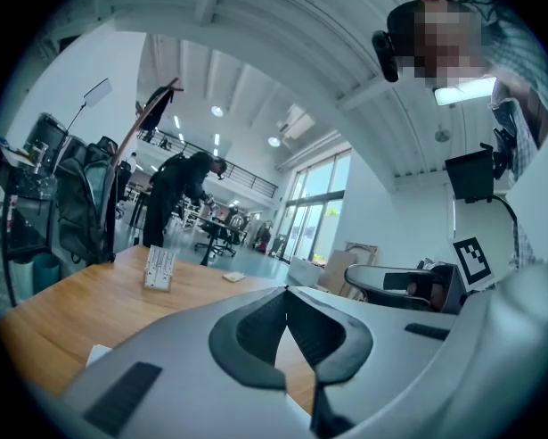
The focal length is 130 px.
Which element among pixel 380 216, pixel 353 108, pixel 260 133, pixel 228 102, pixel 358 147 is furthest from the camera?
pixel 260 133

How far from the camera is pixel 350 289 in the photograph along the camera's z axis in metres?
2.125

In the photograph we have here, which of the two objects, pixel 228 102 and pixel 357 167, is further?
pixel 228 102

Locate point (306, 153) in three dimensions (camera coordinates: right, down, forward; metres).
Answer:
(1.366, -2.773, 5.259)

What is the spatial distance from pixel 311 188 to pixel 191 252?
4.591 metres

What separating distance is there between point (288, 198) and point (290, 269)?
3576mm

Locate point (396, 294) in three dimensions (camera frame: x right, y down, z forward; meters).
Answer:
(0.130, 0.081, 0.102)

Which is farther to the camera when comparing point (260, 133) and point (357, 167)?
point (260, 133)

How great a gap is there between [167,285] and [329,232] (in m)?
3.892

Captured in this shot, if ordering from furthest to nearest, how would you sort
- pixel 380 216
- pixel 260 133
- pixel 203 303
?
pixel 260 133, pixel 380 216, pixel 203 303

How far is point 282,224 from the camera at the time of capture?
5.892m

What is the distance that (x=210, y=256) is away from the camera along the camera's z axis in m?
2.595

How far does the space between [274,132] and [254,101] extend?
5.426 feet

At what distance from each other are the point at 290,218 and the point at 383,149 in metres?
4.193

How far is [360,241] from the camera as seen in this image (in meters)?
2.532

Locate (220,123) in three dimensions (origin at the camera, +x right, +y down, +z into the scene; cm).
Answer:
(-241.3, -422.9, 507.8)

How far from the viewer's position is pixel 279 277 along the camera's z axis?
2848mm

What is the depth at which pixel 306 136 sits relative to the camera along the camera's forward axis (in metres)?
4.936

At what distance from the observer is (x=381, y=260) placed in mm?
2012

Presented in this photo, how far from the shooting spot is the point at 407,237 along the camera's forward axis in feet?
5.702

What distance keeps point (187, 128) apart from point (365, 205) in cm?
721.0

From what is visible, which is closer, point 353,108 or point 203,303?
point 203,303

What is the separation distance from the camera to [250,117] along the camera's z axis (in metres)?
5.059
